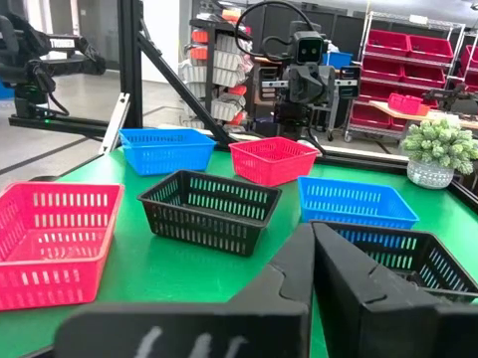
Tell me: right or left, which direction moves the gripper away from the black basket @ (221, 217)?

Right

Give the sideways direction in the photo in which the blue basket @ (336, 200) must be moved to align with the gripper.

Left

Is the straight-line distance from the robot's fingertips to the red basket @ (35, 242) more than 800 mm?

No

